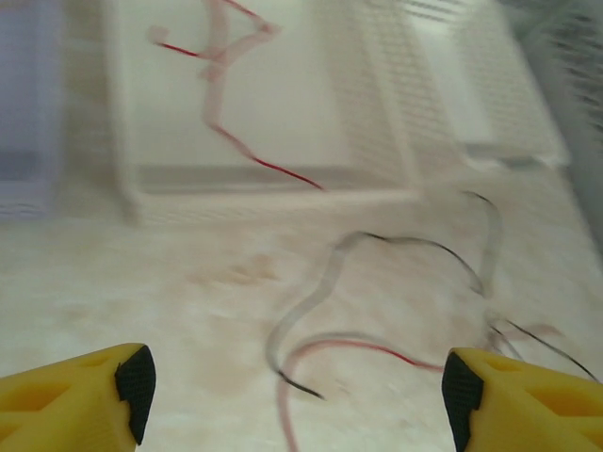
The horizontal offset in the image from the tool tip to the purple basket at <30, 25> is 9.2 inches left.
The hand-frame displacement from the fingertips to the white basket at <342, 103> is 2.0 inches right, 0.6 inches up and 15.2 inches forward.
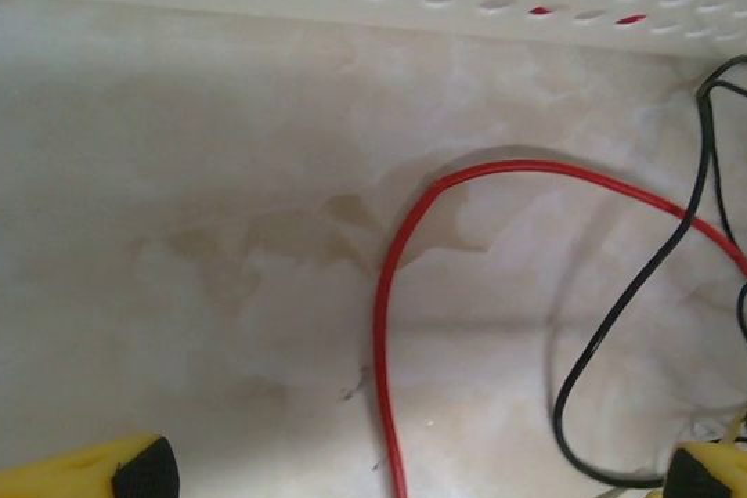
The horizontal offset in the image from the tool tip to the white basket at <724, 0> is 3.0 inches right.
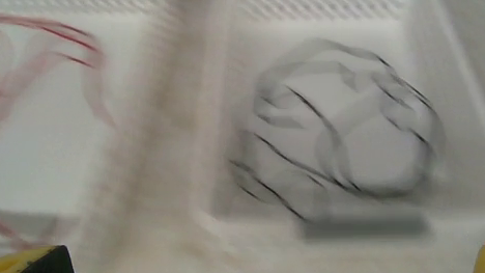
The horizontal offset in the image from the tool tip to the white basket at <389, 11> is 5.4 inches right.
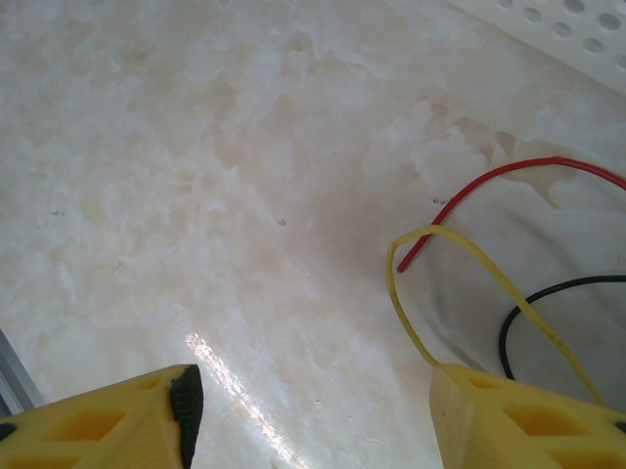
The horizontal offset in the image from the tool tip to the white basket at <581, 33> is 4.4 inches right.
